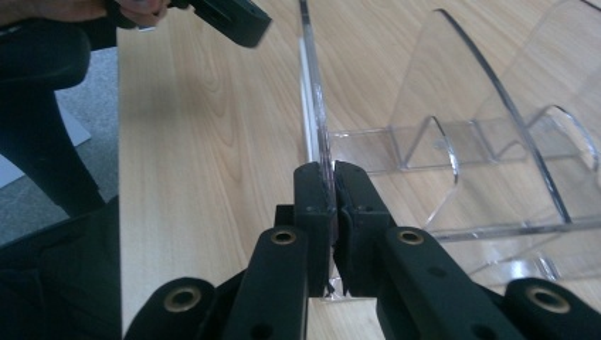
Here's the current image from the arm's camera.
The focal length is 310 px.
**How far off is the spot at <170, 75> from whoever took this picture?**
33.6 cm.

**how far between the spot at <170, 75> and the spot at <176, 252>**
20.3 cm.

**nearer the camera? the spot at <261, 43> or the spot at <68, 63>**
The spot at <68, 63>.

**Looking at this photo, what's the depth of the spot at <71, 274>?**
30.5 cm.

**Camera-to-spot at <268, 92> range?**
31.6 cm.

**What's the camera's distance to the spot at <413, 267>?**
6.2 cm.

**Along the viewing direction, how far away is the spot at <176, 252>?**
22.8 cm.

